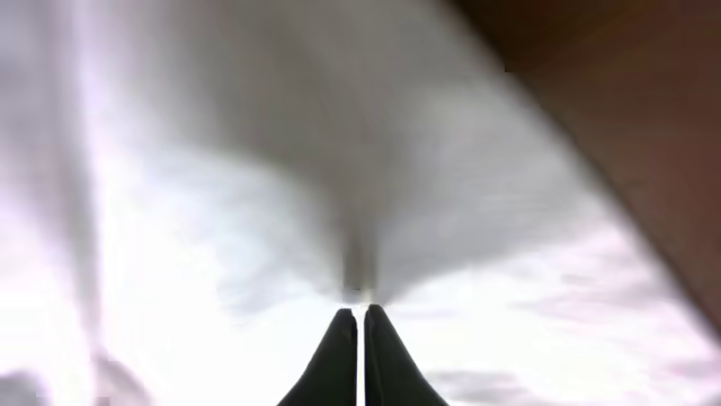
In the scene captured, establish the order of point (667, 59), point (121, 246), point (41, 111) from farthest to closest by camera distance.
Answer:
point (121, 246)
point (41, 111)
point (667, 59)

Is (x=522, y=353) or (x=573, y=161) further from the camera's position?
(x=522, y=353)

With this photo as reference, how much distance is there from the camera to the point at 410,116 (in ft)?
0.23

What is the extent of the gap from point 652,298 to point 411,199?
0.07 metres

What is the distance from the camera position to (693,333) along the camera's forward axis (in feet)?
0.31

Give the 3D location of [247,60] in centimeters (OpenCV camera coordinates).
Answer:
(-2.1, -2.6, 6.8)

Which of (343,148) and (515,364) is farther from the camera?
(515,364)

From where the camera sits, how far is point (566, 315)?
9.7 cm

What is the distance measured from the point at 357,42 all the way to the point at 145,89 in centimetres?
4.5

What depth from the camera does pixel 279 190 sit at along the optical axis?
0.278 feet

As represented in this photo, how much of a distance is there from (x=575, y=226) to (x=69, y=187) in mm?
123

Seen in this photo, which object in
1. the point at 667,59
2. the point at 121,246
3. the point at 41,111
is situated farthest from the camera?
the point at 121,246

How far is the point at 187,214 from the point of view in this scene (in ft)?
0.30

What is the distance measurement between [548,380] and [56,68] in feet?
0.50

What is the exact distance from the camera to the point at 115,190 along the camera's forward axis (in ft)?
0.30

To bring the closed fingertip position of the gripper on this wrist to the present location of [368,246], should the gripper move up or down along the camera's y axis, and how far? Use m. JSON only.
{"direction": "up", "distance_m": 0.024}

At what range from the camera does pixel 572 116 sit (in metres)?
0.07

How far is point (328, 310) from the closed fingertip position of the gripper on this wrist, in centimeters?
1.6

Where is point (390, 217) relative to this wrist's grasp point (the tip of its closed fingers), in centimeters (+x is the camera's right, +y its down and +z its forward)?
(0.8, -3.1, -1.0)

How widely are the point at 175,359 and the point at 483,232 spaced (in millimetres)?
121

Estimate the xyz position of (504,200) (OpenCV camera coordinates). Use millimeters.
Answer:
(32, 0, 79)

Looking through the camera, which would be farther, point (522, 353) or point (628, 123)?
point (522, 353)

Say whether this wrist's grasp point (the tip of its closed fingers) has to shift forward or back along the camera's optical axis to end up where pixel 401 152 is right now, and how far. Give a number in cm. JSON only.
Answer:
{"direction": "back", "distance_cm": 1.9}

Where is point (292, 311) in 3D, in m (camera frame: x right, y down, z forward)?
(-0.020, 0.033, 0.110)

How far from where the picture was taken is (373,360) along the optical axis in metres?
0.07

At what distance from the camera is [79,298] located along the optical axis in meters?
0.12

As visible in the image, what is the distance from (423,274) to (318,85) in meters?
0.05
